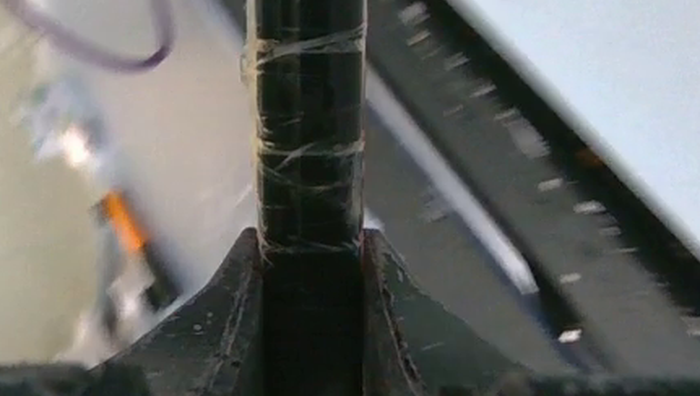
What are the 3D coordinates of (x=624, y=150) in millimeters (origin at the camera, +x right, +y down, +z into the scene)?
(95, -17, 247)

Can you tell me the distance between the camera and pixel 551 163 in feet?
0.900

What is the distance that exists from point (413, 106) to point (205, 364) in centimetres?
26.1

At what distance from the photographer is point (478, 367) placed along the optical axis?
78 mm

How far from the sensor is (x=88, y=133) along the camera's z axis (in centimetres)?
78.7

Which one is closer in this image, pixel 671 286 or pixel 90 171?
pixel 671 286

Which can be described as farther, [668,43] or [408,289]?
[668,43]

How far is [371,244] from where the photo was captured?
12.8 cm

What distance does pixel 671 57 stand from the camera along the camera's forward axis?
0.222 m

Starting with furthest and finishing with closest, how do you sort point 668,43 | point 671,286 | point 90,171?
point 90,171
point 671,286
point 668,43

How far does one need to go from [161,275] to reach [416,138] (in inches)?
17.78

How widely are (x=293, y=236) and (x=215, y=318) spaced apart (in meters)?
0.022

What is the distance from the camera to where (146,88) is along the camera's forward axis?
599 mm

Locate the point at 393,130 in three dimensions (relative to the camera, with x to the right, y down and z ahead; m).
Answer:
(0.021, -0.033, 0.342)

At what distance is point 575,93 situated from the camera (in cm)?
25.5

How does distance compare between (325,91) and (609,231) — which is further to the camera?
(609,231)

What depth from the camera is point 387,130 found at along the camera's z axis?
0.346 metres

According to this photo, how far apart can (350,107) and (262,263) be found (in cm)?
2.9

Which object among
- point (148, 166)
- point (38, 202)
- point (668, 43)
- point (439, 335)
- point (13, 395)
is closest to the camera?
point (13, 395)

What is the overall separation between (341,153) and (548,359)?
0.751 ft

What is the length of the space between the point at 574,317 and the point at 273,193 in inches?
8.39

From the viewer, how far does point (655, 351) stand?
0.867 feet

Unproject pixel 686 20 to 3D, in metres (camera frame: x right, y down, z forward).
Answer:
(0.102, -0.054, 0.214)
